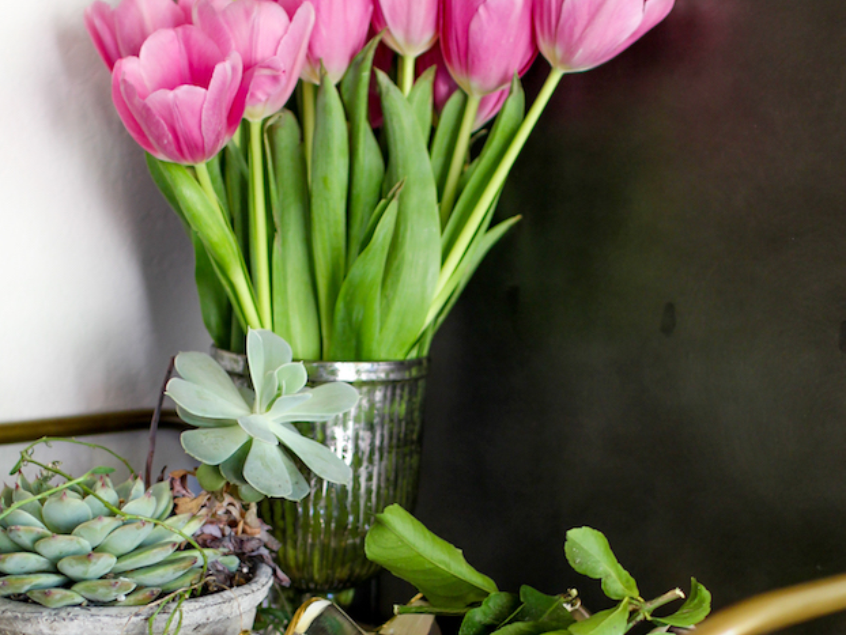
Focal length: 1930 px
Is the breadth of the mercury glass vase at (369, 460) smaller than 4 inches? (yes/no) -> no
In this picture, how far from the camera is the mercury glass vase at (369, 460)? In inches, please. -> approx. 44.8 inches
